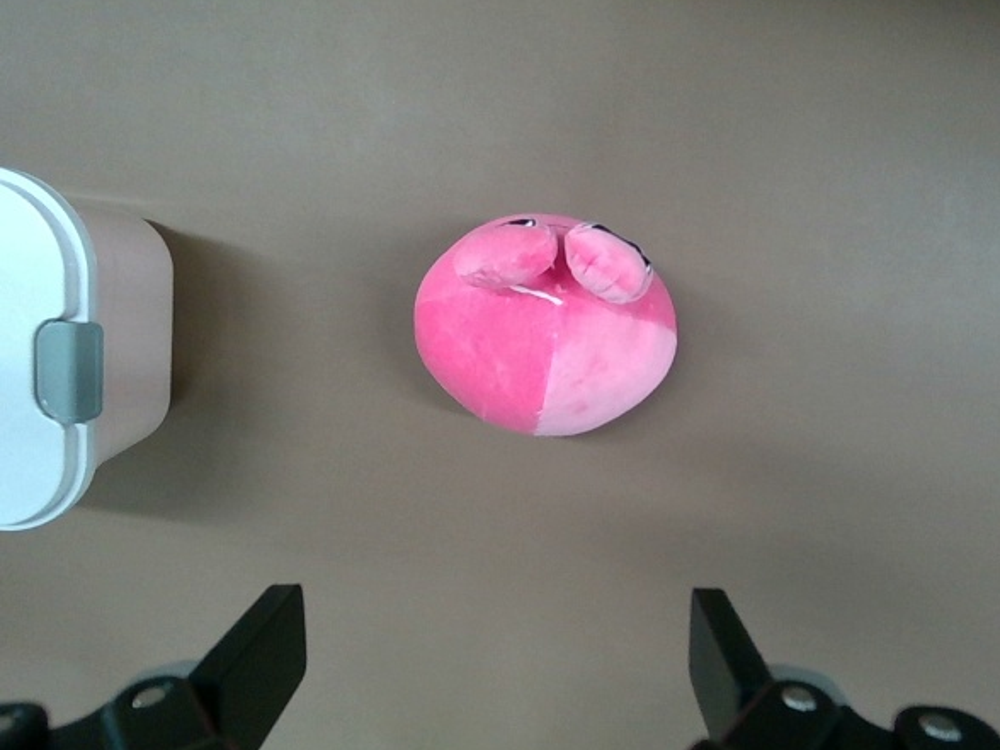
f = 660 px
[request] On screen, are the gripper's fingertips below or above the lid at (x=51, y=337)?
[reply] below
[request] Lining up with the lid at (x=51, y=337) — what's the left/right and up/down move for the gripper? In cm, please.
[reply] left: 26.7 centimeters, up: 5.1 centimeters
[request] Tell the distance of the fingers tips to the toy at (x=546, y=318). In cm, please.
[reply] about 25.7 centimeters
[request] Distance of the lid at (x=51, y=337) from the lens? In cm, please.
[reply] about 36.8 centimeters
